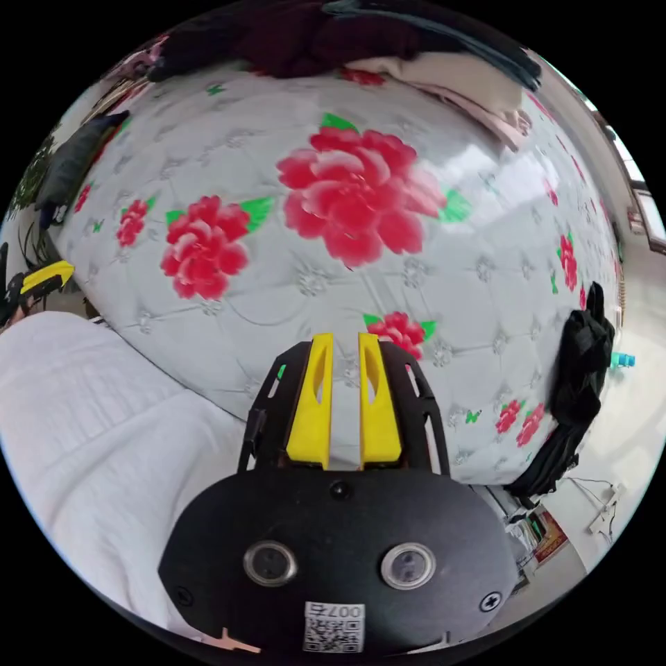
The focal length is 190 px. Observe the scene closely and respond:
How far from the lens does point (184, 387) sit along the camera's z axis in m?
0.238
